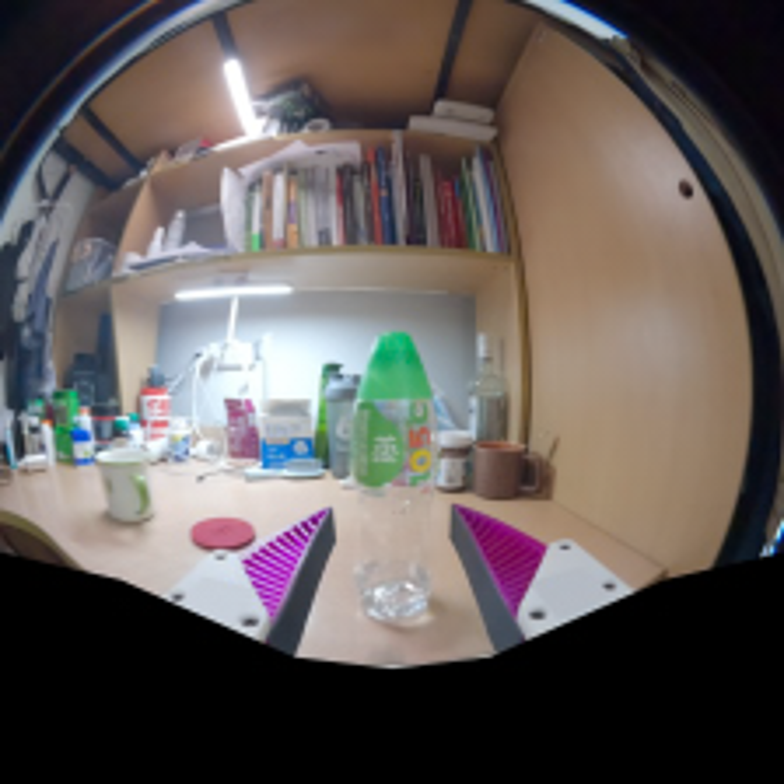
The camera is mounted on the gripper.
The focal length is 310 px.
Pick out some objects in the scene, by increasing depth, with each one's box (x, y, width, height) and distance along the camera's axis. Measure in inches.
- clear plastic bottle: [350, 332, 84, 291]; 7.5 in
- red round coaster: [192, 518, 64, 32]; 11.9 in
- brown mug: [472, 441, 74, 59]; 19.2 in
- book: [388, 130, 22, 115]; 20.9 in
- book: [420, 154, 21, 91]; 22.1 in
- gray water bottle: [326, 374, 34, 106]; 23.7 in
- clear glass bottle: [469, 332, 39, 109]; 24.5 in

